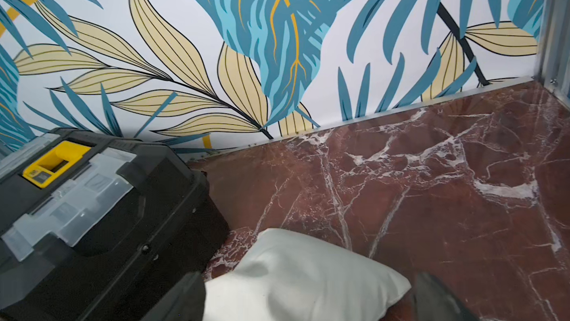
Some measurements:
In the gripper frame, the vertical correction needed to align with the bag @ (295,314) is 138 millimeters down.
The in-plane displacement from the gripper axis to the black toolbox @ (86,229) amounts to 223 millimeters left and 115 millimeters down.
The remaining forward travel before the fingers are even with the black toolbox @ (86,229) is 138 millimeters.
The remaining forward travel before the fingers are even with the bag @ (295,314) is 75 millimeters.
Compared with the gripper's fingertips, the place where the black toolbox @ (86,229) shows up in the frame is higher.
